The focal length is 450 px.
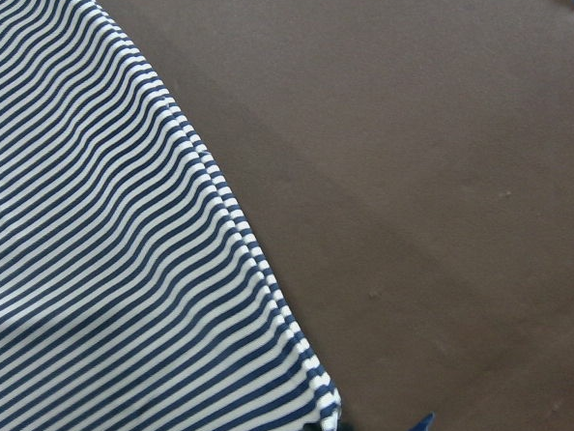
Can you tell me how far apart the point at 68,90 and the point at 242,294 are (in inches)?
5.63

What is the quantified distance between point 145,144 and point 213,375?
11.0cm

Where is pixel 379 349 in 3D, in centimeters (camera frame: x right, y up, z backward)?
(4.1, -6.0, -20.1)

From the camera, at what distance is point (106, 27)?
0.224 meters

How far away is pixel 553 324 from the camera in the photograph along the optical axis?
0.627 feet

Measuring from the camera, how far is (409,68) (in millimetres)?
215

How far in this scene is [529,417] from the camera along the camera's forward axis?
0.616ft

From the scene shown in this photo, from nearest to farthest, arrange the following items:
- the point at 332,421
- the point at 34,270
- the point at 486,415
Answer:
the point at 332,421 < the point at 486,415 < the point at 34,270

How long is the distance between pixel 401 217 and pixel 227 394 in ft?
0.355

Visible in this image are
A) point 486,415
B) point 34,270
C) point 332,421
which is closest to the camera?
point 332,421

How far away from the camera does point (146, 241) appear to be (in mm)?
206

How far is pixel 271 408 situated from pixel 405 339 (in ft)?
0.218

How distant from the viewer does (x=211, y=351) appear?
7.41 inches

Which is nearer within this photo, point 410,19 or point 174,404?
point 174,404

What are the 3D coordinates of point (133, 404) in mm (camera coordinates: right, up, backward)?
(-66, -81, -194)

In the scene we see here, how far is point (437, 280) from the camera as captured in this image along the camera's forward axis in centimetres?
20.1

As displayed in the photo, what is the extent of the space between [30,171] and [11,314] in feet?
0.234

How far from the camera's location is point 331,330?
0.673ft

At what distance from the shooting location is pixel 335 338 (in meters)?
0.204

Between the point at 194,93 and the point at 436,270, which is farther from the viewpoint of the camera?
the point at 194,93

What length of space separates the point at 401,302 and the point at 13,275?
186 mm

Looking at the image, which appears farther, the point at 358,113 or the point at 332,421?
the point at 358,113

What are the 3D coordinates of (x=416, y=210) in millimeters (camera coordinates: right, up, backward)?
(60, 2, -206)
